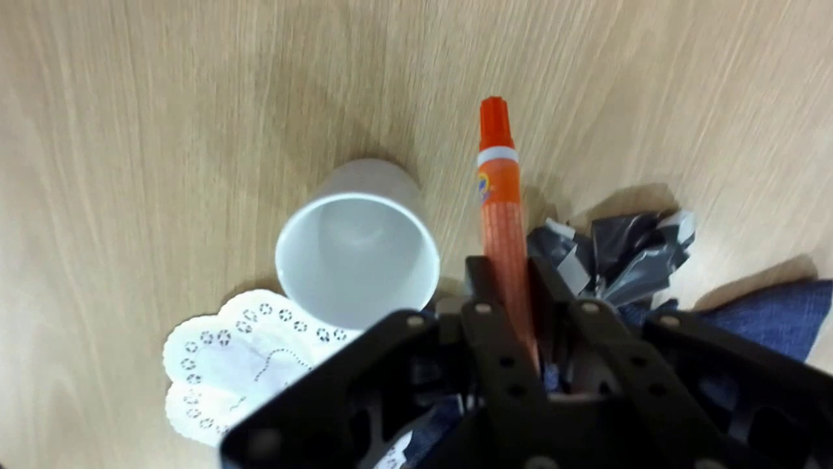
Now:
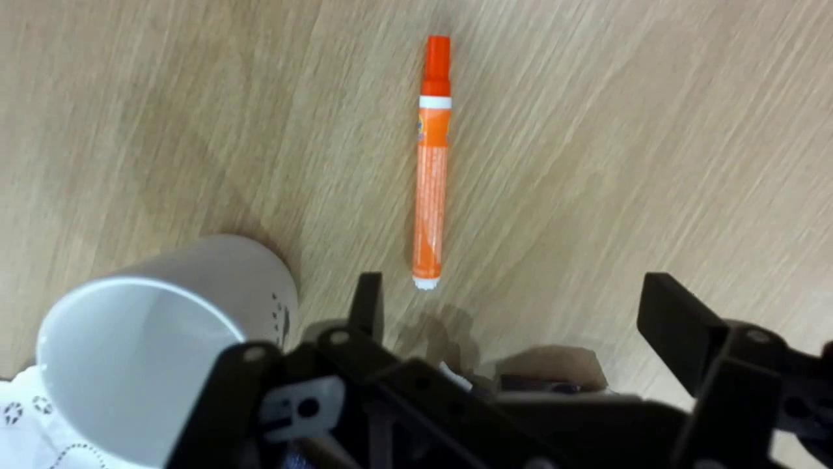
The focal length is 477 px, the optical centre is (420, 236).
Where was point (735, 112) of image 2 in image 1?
out of view
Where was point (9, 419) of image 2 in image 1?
[222, 342]
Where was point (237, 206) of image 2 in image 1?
[359, 134]
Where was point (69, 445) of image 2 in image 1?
[271, 352]
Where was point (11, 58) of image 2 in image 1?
[161, 59]
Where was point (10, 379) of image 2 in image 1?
[216, 313]
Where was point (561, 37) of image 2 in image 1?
out of view
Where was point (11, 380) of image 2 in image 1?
[217, 313]
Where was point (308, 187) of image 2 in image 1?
[412, 105]
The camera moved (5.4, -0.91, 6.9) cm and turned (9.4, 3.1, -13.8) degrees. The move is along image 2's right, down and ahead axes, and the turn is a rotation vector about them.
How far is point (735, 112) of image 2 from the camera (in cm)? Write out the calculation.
In image 1: out of view, so can't triangulate
Estimated depth ≈ 24.5 cm
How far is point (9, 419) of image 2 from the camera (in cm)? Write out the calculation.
In image 1: (222, 342)
Lens distortion: small
With the camera's turn undone = (222, 342) rotated by (-9.4, -3.1, 13.8) degrees = (151, 373)
Disparity in x = 151 - 9 = 142 px
Pixels from centre = 151 - 420 = -269 px
Depth = (focal length * move right - pixels from centre * move ahead) / disparity = (477 * 5.4 - (-269) * 6.9) / 142 = (2575.8 - (-1856.1)) / 142 = 4431.9 / 142 = 31.2 cm
